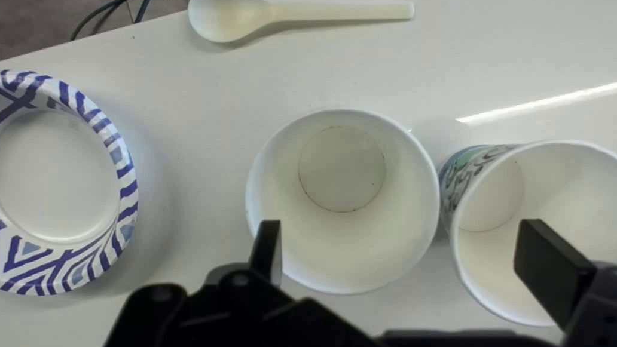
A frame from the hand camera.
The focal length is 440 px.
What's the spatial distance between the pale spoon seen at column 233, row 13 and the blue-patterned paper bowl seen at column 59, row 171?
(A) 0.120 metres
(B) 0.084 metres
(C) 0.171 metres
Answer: C
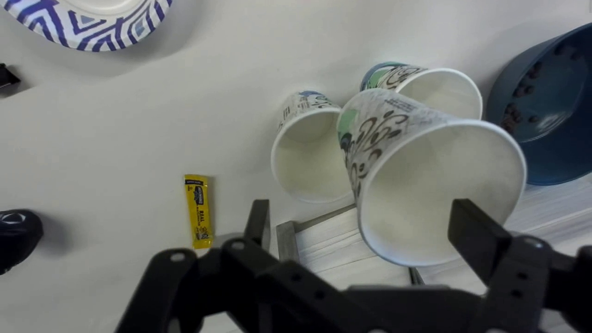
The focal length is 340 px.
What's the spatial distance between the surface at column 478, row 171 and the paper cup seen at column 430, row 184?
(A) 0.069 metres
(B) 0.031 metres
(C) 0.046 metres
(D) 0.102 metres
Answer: B
